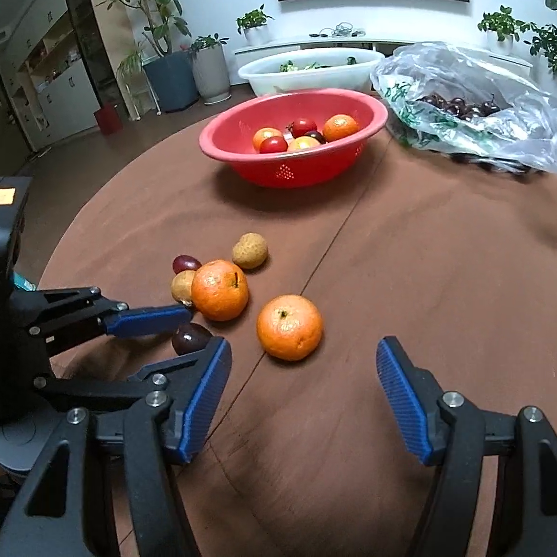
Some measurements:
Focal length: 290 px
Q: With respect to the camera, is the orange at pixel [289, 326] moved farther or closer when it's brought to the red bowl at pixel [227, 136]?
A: Farther.
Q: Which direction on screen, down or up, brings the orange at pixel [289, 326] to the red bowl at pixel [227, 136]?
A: Up.
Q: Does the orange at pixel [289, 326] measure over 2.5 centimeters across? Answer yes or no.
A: Yes.
